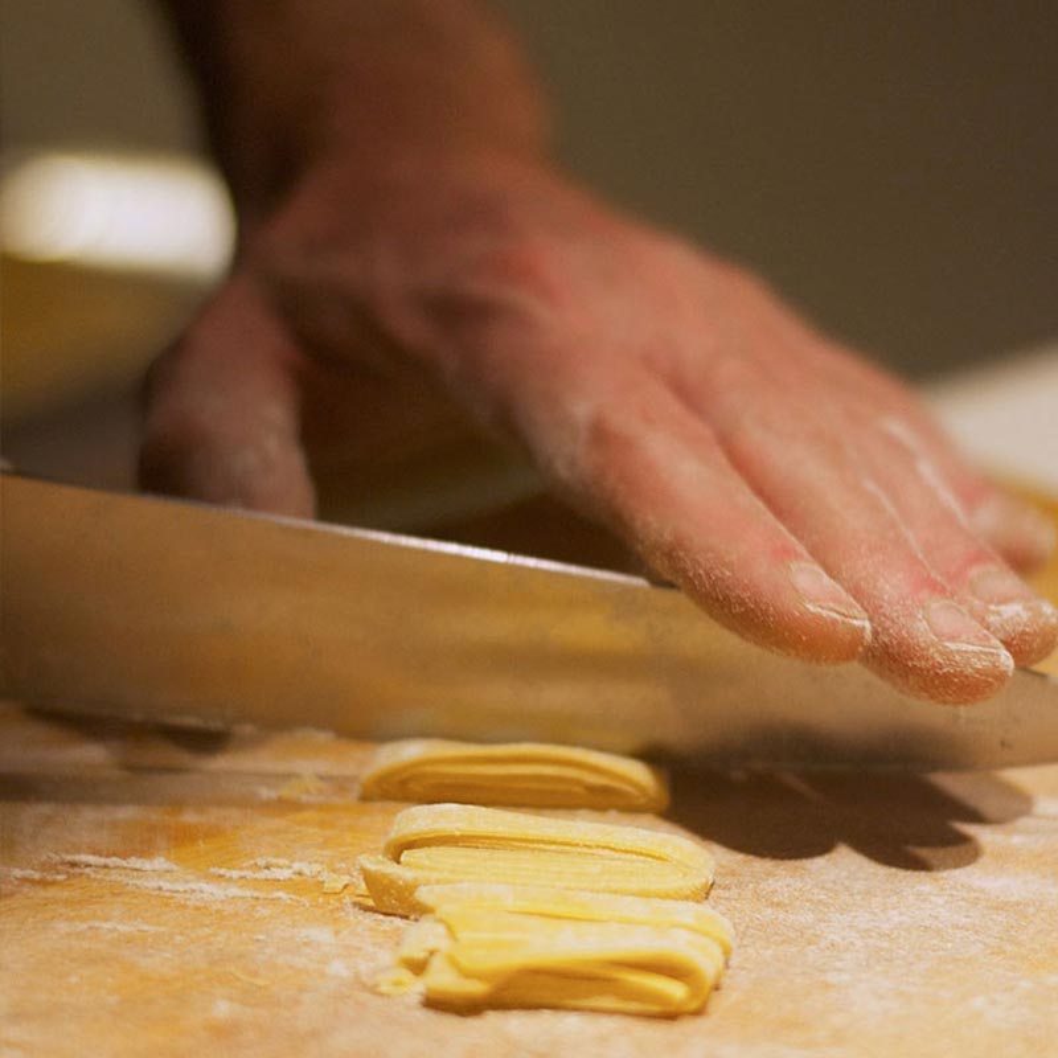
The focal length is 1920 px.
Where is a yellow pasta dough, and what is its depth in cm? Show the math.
Location: (529, 857)
Opposite edges: (363, 857), (712, 860)
Size in pixels = √((712 − 363)² + (860 − 857)²) = 349 px
Real size ≈ 5.4 cm
Distance = focal length × real size / size in pixels = 1920 × 5.4 / 349 = 29.7 cm
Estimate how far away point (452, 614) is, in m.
0.334
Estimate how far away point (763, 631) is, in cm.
30.1
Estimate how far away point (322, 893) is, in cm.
29.4
